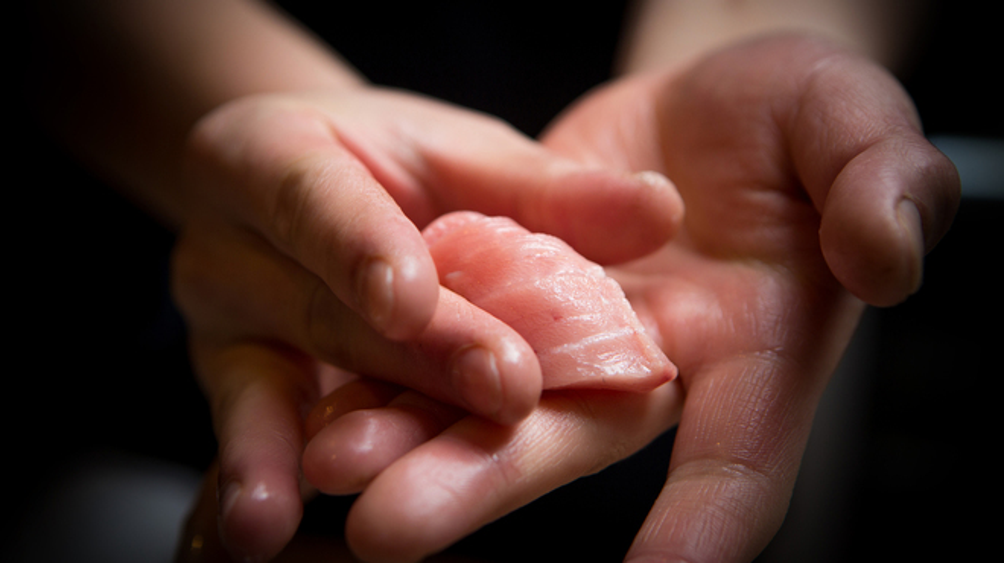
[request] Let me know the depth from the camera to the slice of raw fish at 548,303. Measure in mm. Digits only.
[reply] 126
